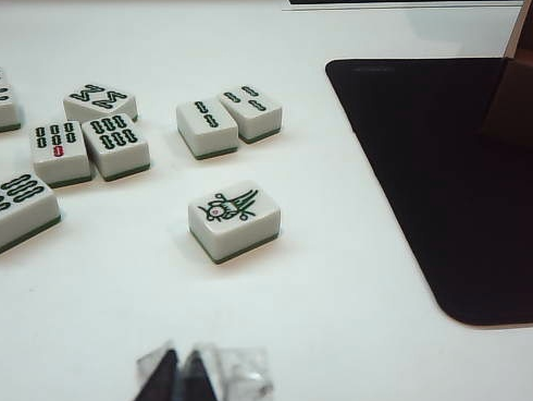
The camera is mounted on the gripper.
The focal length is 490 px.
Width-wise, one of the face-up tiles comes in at 35mm.
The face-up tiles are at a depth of 320mm.
